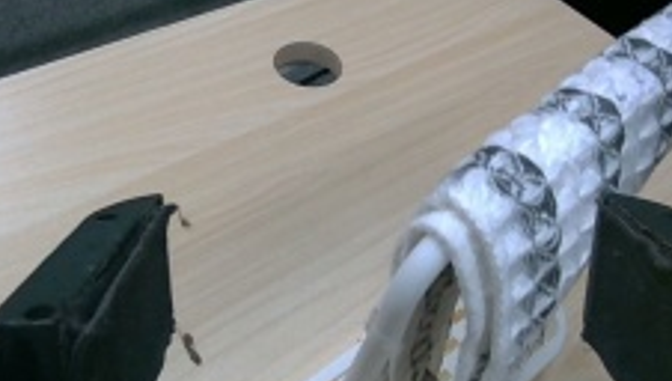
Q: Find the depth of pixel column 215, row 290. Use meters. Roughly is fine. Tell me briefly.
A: From the viewpoint of this photo, pixel column 215, row 290 is 0.33 meters away.
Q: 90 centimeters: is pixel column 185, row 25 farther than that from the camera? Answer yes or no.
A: No
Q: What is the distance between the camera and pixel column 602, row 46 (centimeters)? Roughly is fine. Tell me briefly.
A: Measured from the camera, pixel column 602, row 46 is 53 centimeters away.
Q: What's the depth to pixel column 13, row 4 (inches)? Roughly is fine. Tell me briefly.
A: The distance between the lens and pixel column 13, row 4 is 56 inches.
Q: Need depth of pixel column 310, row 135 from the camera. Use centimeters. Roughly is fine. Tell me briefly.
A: The distance from the camera to pixel column 310, row 135 is 42 centimeters.
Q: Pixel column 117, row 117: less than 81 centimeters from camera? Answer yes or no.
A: Yes
